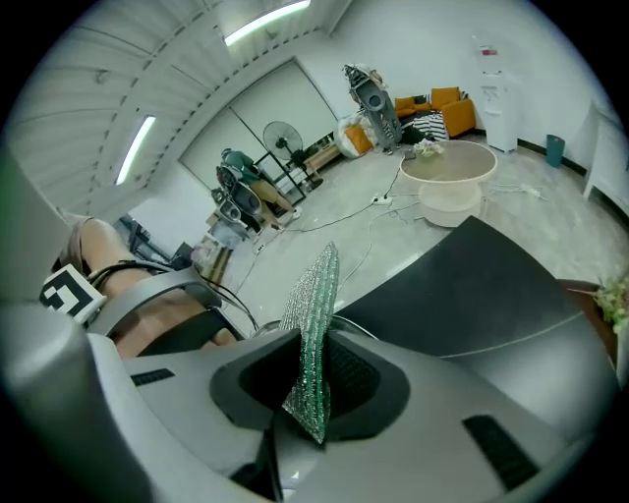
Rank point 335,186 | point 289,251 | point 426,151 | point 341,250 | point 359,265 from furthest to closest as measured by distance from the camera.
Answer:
point 335,186
point 289,251
point 341,250
point 359,265
point 426,151

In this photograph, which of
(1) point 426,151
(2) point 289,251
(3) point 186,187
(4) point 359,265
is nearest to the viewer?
(1) point 426,151

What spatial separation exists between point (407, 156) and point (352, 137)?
2.171 m

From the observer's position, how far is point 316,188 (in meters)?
2.669

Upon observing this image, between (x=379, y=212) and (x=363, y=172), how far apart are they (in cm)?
112.6

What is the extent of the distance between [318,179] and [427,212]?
2.421m

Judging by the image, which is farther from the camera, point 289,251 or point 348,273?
point 289,251

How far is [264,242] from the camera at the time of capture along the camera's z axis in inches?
100.91

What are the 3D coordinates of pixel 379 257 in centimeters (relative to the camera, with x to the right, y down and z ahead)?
(48.9, 1.1, 106.9)

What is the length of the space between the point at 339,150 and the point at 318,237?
2.250m

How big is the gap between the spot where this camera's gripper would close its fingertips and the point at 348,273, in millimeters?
1093

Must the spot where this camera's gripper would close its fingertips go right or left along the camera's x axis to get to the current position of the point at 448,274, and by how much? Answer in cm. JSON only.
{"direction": "right", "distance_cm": 14.1}

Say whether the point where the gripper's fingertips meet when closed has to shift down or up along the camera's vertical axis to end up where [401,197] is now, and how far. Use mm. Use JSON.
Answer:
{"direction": "up", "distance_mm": 624}

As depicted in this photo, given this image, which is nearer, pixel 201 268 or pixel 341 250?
pixel 341 250

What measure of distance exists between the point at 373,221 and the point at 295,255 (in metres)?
0.952

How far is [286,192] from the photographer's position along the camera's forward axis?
9.728 ft

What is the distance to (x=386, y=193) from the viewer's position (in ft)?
4.724

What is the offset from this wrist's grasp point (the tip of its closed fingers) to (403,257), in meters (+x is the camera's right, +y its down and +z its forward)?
(0.625, -0.043, 0.842)

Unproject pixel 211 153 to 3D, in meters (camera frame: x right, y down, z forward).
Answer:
(-2.437, -2.428, 2.663)

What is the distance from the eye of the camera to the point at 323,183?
263.8 cm

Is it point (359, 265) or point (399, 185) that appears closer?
point (359, 265)

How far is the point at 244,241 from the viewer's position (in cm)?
341.0

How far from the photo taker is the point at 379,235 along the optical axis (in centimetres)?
118.8

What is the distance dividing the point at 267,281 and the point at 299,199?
167.4 cm

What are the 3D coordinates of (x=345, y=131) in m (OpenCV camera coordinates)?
(0.572, -2.368, 2.280)

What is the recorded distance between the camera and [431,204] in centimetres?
80.4

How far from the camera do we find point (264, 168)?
272.4cm
